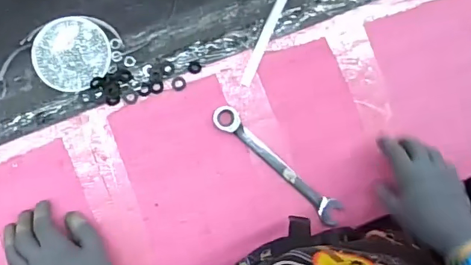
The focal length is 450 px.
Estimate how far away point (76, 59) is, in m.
0.592
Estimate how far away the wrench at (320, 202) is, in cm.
60.0
